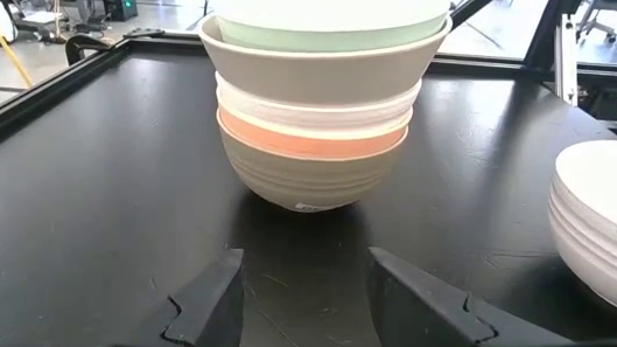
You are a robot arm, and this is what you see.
Is the beige bowl @ (309, 186) on the gripper's line, within 12 mm? (Y/N)
Answer: N
how far is the beige bowl @ (309, 186) in front of gripper along the direction its pointing
Answer in millimeters. A rough figure will do.
Answer: 149 mm
